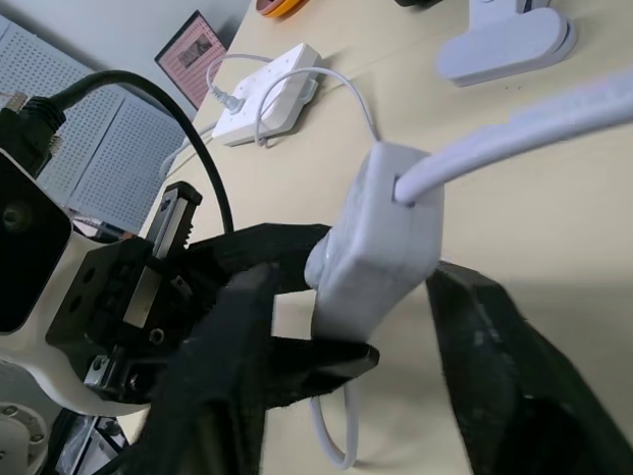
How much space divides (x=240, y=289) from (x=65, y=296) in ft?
0.274

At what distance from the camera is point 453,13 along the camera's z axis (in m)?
0.286

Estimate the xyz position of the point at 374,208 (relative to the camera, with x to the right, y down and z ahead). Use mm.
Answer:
(10, -5, 70)

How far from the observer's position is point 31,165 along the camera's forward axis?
0.394ft

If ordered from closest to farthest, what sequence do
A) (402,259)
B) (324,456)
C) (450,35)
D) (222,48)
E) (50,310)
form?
1. (402,259)
2. (50,310)
3. (324,456)
4. (450,35)
5. (222,48)

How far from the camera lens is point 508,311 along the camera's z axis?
7.3 centimetres

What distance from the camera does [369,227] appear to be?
6.9cm

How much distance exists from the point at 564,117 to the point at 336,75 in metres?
0.321

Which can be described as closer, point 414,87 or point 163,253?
point 163,253

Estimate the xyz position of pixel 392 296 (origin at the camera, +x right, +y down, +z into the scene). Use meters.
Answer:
(0.014, 0.011, 0.077)

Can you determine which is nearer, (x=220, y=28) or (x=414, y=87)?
(x=414, y=87)

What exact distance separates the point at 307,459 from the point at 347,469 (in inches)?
1.03

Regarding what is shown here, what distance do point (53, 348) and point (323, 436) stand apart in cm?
12.8

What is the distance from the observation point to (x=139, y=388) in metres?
0.123

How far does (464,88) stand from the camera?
0.251 meters

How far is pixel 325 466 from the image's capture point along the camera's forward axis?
193 millimetres

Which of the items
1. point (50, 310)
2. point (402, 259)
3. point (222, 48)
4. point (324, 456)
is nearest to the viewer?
point (402, 259)

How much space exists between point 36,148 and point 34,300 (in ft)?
0.154

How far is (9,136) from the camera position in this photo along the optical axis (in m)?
0.117

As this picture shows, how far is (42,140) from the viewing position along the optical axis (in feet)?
0.408

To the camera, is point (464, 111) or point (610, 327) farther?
point (464, 111)

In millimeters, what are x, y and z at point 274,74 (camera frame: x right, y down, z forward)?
(-42, -165, 407)

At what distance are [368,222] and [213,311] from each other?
0.033 meters
